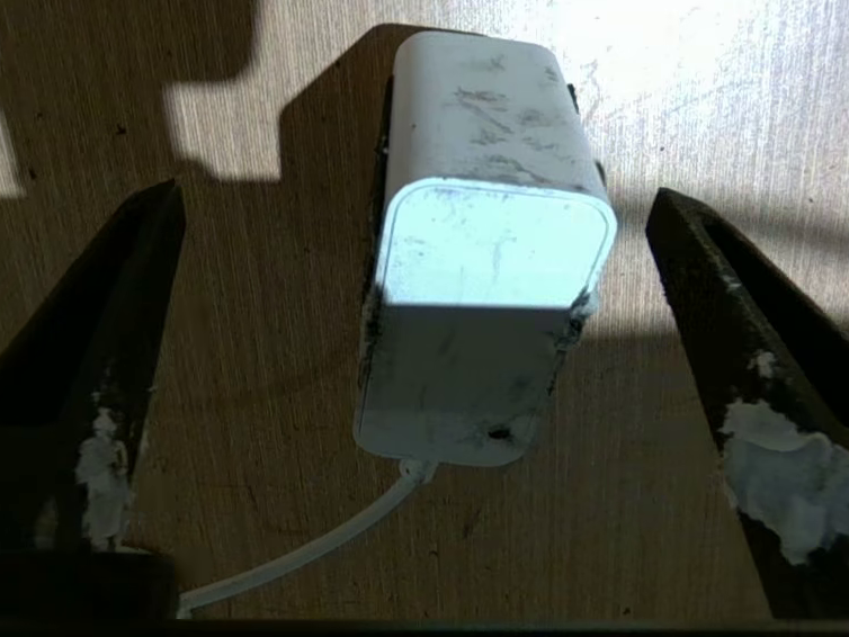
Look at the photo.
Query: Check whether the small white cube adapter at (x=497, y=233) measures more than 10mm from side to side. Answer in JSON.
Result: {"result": true}
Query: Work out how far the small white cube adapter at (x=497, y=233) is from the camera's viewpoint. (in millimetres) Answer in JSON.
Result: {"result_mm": 97}
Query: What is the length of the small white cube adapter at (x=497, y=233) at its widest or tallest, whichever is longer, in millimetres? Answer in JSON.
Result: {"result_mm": 71}
